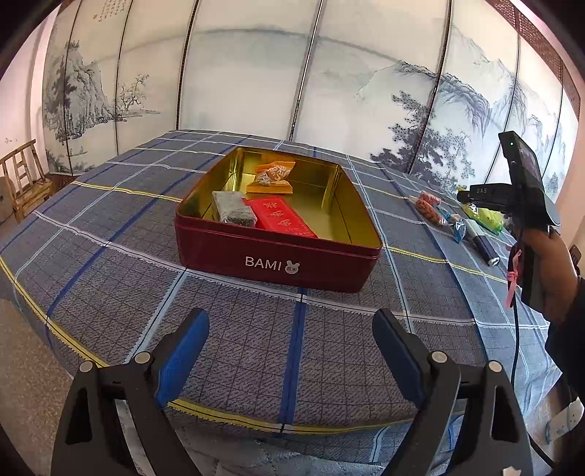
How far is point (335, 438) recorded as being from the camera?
0.339ft

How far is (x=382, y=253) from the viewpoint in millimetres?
264

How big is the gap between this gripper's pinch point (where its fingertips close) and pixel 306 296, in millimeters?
60

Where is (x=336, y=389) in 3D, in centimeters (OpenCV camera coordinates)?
(3.0, 9.3, 12.7)

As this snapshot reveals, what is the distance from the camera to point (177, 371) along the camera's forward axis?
0.221 feet

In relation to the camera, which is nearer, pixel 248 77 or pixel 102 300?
pixel 102 300

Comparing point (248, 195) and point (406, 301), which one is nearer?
point (406, 301)

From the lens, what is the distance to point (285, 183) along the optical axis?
1.071 ft

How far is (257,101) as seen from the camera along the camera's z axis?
0.72 meters

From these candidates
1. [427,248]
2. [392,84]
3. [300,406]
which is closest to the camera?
[300,406]

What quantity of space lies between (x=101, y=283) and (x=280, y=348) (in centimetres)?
16.6

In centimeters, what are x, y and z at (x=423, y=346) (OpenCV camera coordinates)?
(5.2, 3.8, 7.2)

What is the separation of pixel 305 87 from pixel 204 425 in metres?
0.91

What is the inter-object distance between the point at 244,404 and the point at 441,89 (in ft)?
3.44

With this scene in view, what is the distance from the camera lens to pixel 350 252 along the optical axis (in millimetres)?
172

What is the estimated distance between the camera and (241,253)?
0.17 meters

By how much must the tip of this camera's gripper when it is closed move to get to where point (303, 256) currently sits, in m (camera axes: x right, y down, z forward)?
(0.010, -0.029, 0.044)

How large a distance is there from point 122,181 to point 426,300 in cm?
47.3

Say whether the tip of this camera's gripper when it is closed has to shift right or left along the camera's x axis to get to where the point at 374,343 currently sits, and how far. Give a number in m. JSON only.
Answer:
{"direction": "right", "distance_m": 0.067}

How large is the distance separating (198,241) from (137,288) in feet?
0.23

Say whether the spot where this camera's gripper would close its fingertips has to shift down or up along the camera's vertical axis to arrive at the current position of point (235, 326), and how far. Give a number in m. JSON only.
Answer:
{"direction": "down", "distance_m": 0.020}

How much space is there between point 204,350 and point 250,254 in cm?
8.0

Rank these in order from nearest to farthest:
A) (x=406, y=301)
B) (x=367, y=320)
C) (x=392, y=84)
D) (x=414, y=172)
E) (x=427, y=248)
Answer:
(x=367, y=320), (x=406, y=301), (x=427, y=248), (x=392, y=84), (x=414, y=172)

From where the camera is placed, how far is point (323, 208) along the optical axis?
326 mm

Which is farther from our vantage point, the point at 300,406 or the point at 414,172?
the point at 414,172

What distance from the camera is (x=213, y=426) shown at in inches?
3.82

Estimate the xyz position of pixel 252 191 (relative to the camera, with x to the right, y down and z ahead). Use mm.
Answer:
(-57, -84, 318)
